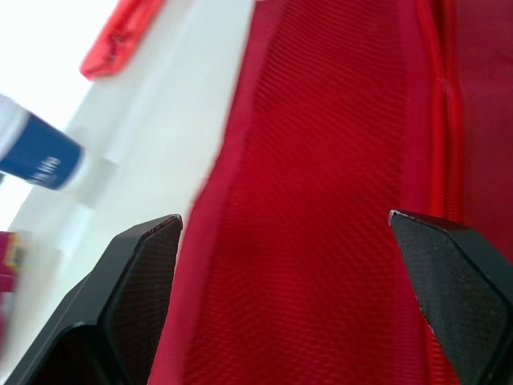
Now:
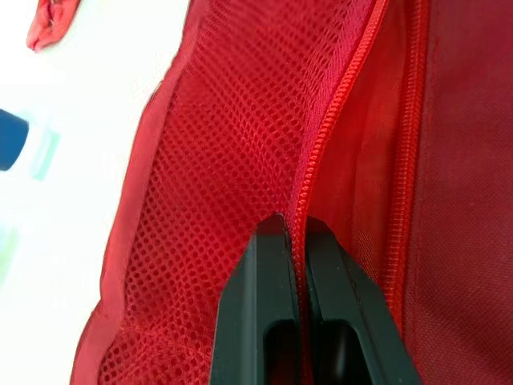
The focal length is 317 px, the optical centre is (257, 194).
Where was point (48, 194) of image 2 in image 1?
[102, 221]
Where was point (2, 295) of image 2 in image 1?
hidden
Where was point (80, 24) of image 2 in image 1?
[140, 62]
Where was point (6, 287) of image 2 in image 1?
hidden
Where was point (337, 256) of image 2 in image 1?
on the gripper
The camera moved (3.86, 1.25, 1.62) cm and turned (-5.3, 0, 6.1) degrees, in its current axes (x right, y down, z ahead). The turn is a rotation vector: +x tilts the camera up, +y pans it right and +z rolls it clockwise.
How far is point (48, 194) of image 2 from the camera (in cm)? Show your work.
In image 1: (102, 221)
Lens distortion: small
With the camera's turn undone = (102, 221) rotated by (5.3, 0, -6.1) degrees = (105, 208)
Parallax in x = 105 - 48 = 57 px
Pixels from centre = 105 - 257 = -152 px
Depth = (focal length · move right - pixels from centre · move ahead) / parallax = (317 · 3.86 - (-152) · 1.62) / 57 = (1223.62 - (-246.24)) / 57 = 1469.86 / 57 = 25.8 cm
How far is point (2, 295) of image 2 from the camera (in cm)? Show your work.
In image 1: hidden, so can't triangulate
Depth by eye ≈ 23.9 cm
